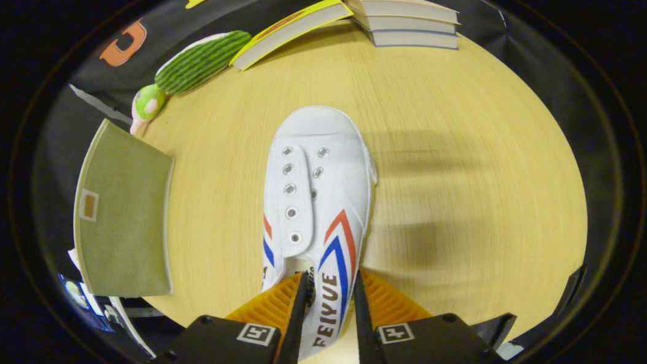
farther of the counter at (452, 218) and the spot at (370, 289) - the counter at (452, 218)
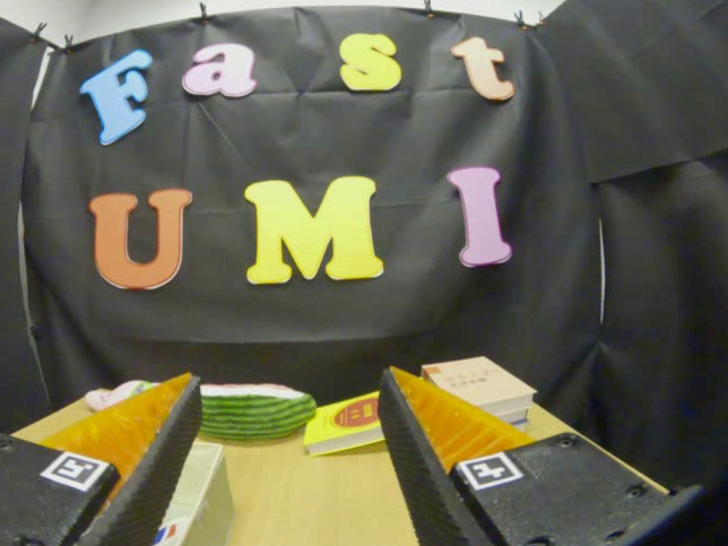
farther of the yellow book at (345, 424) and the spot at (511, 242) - the spot at (511, 242)
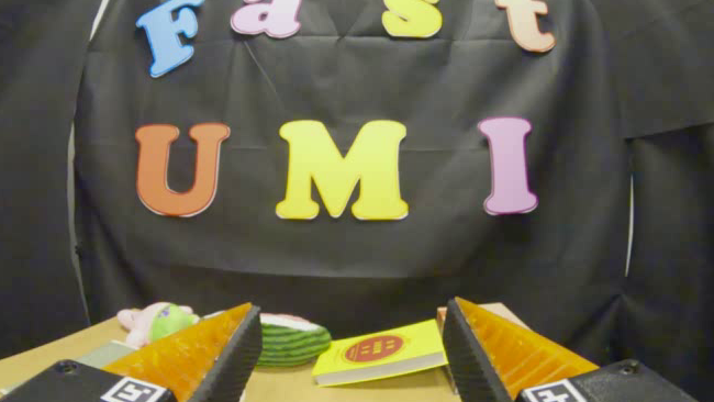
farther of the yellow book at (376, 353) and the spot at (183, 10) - the spot at (183, 10)
